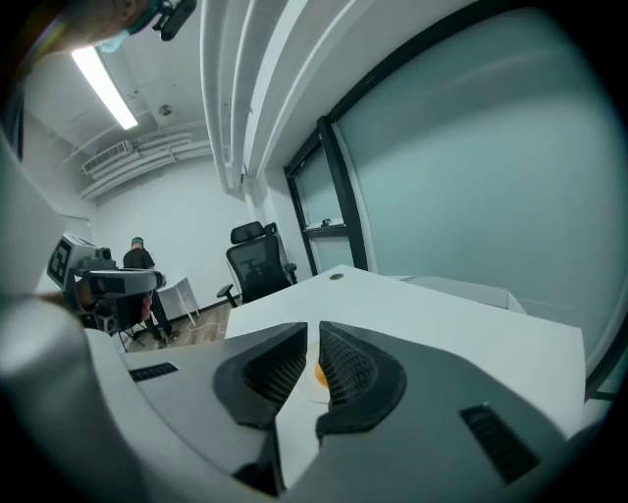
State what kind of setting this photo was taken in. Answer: An indoor office or workroom
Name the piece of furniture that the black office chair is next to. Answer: A white table
Depth to the white wall at <187, 231>, please. Roughly is fine. Reply in plain English. Answer: That's 2.1 meters.
I'd like to know which is nearer the camera: point <399, 174> or point <190, 293>. Reply in plain English. Answer: That's point <399, 174>.
Not the pixel distance, the real one: how far is the white wall at <187, 231> from point <392, 197>? Roughly is fine. Reply in plain English. Answer: Roughly 3.0 meters in a straight line.
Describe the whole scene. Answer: A wide-angle view looks past a gripper with dark, textured jaws toward a white table, with something orange-yellow partly visible between the jaws. Behind it are a black office chair and a person in dark clothes standing near another white table. The room has white walls, large frosted windows with dark frames, pipes along the ceiling and a bright strip light.
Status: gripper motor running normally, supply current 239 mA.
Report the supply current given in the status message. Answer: 239 mA
